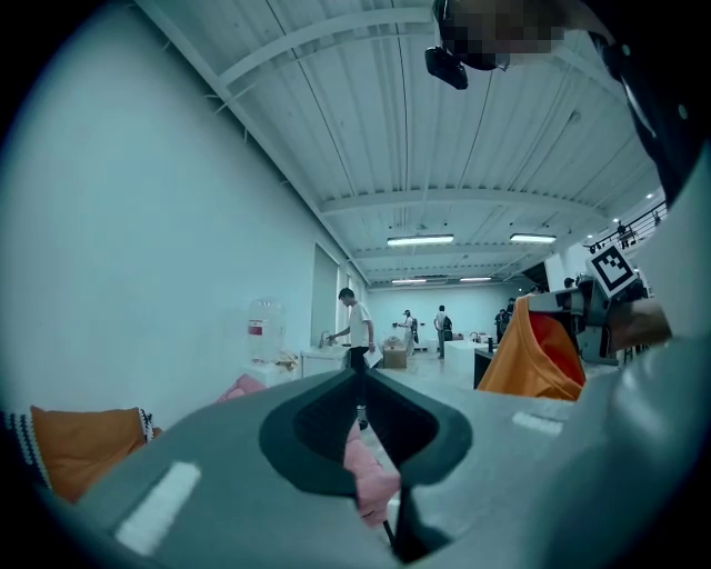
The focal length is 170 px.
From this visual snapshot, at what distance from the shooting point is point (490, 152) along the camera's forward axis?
1263 mm

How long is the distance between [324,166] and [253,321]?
1801 mm

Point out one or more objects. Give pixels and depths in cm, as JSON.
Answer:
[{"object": "standing person", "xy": [356, 326], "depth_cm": 229.3}]

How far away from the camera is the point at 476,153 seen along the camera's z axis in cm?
133.0

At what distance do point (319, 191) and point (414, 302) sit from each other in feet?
13.10

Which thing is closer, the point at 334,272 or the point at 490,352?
the point at 490,352

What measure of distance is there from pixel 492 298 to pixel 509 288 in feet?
2.35

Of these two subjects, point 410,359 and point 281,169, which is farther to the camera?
point 410,359

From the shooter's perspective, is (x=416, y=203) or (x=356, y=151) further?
(x=416, y=203)

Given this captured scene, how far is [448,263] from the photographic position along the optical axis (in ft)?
14.56

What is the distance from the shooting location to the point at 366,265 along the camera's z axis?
4.65 metres

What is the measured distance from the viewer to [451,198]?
1.86m

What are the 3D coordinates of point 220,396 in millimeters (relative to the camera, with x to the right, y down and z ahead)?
(-933, 750, 833)

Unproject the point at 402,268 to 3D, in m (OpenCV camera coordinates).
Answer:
(1.319, -0.530, 4.727)

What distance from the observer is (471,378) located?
2.58 metres

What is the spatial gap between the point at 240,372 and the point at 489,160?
316.8cm

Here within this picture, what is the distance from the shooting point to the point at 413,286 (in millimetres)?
4937

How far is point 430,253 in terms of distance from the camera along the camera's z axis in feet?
11.98
